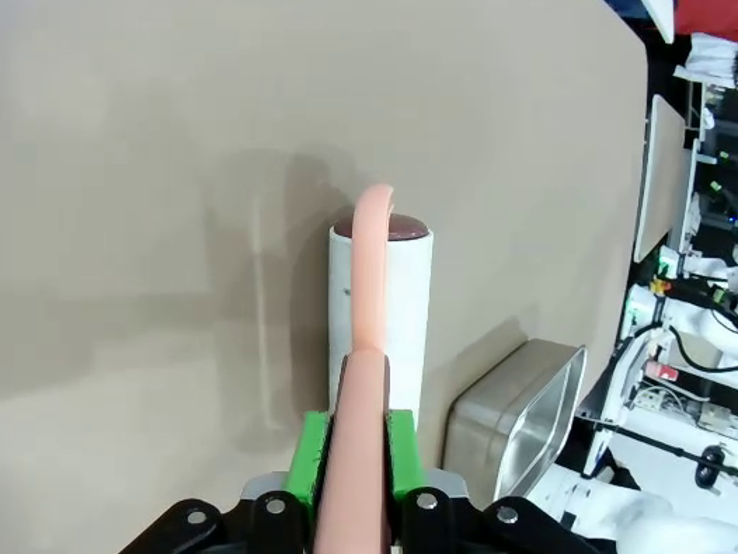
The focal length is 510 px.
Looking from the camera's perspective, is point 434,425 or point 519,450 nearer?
point 434,425

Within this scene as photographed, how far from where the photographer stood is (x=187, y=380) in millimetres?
184

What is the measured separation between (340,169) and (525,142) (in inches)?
8.20

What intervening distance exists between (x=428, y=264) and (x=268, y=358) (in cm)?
7.9

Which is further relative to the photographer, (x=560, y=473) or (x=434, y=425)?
(x=560, y=473)

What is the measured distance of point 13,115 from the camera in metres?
0.114

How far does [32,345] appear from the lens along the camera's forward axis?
5.23 inches

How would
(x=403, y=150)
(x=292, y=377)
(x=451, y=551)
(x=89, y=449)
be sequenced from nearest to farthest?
1. (x=451, y=551)
2. (x=89, y=449)
3. (x=292, y=377)
4. (x=403, y=150)

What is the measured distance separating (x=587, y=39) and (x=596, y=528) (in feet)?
2.603

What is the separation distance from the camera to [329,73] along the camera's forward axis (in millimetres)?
206

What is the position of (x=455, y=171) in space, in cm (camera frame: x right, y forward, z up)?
(5.2, 30.1, 6.4)

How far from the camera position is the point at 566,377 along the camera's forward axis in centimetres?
46.7

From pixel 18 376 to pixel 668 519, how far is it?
924 mm

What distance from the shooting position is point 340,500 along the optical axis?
110mm

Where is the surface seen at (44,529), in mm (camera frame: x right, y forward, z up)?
(-117, 141, -90)

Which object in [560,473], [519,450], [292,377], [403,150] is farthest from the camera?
[560,473]

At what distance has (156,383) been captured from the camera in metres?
0.172

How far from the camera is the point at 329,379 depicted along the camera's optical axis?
0.768 ft

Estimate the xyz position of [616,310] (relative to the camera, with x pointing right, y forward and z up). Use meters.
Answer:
(0.445, 0.843, -0.056)

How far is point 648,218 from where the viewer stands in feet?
5.399

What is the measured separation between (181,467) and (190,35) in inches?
6.48

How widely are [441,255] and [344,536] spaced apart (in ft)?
0.735

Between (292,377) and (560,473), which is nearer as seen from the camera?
(292,377)
